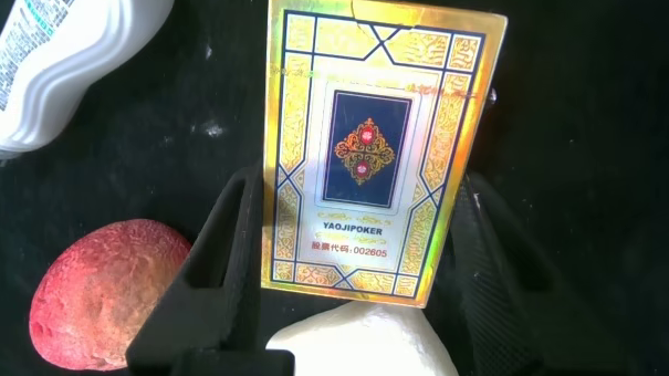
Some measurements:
Query: Distance of the point at [100, 240] from the lens? A rough figure will do. Reply in plain English.
Result: 16 cm, roughly.
Query: In this picture, how far from the camera is the point at [503, 112]? A rough figure will do. Reply in plain English.
Result: That's 13 cm.
Query: How far does the point at [367, 154] lie from the point of view of this shot? A rough figure will do. Reply in plain English.
Result: Its depth is about 11 cm.
Query: Estimate how far from the lens the point at [477, 23] is. A rough figure will do. Reply in plain English.
Result: The point at [477, 23] sits about 10 cm away.
Query: How far off is the point at [463, 114] from whoever took this picture? A rough figure will do. Reply in plain English.
Result: Its depth is about 11 cm.
Query: Estimate the true distance between the point at [367, 154] and the point at [576, 171]. A rough figure will do. Reply in plain English.
Result: My estimate is 8 cm.
Query: Which has the larger distance to the camera, the point at [388, 69] or the point at [576, 171]? Reply in plain English.
Result: It's the point at [576, 171].
